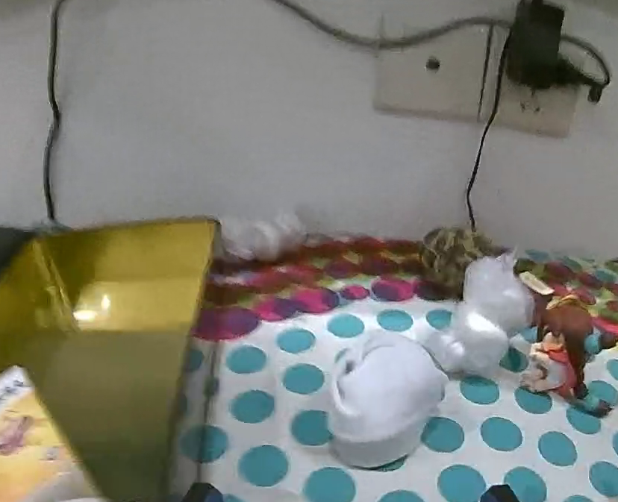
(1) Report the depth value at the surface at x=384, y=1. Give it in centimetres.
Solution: roughly 32.3 cm
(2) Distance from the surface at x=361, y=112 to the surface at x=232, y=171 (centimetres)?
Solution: roughly 12.2 cm
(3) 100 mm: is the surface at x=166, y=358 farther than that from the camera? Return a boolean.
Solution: true
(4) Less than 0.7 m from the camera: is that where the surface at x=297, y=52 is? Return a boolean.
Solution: true
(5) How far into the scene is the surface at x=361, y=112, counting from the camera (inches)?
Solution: roughly 14.6 in
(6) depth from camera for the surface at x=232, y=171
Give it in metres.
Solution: roughly 0.401 m
